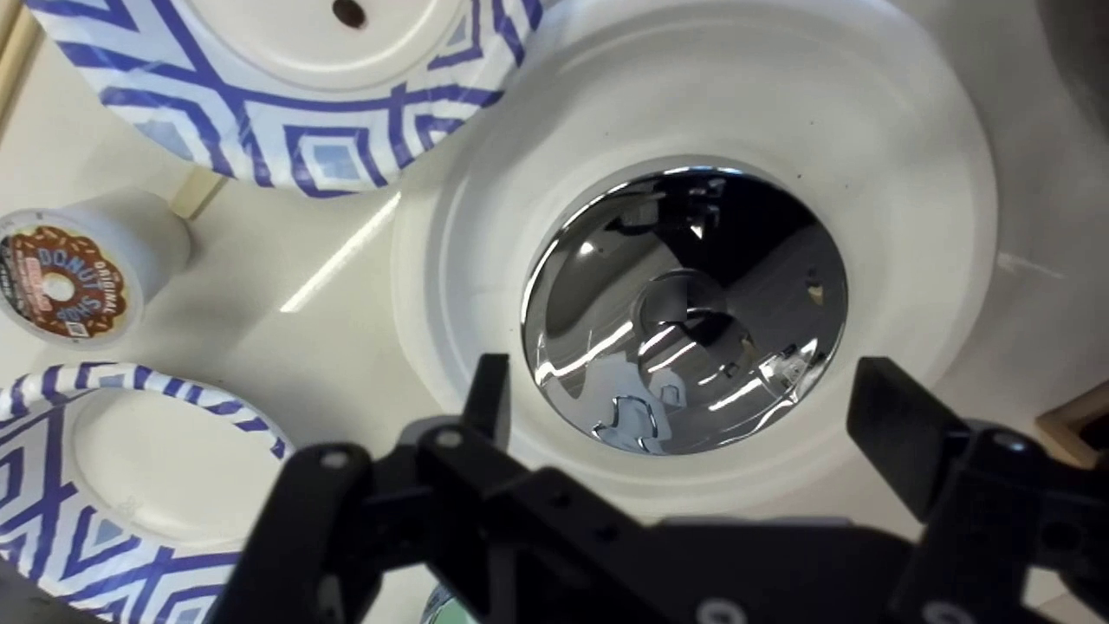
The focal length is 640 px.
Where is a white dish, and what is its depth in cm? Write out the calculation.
Location: (802, 89)
Opposite edges: (393, 257), (992, 257)
Span in pixels = 992 - 393 = 599 px
True span: about 22.0 cm
Depth = focal length * true span / span in pixels = 640 * 22.0 / 599 = 23.5 cm
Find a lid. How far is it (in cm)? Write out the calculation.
Location: (687, 293)
Opposite edges: (526, 353), (844, 267)
Span in pixels = sqrt((844 - 526)^2 + (353 - 267)^2) = 329 px
True span: about 12.6 cm
Depth = focal length * true span / span in pixels = 640 * 12.6 / 329 = 24.5 cm
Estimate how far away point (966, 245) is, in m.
0.234
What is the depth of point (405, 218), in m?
0.224
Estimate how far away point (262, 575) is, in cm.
8.3
